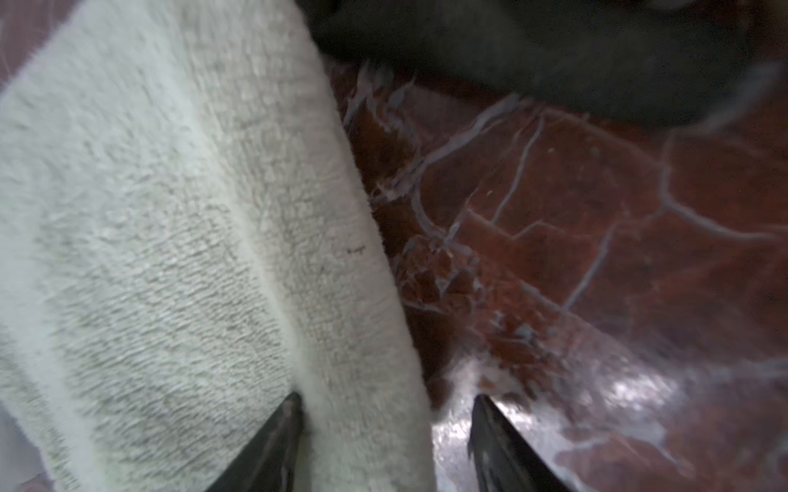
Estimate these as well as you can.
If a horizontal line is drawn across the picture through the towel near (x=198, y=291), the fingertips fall below it.
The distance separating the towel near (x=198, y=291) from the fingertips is 69 millimeters.
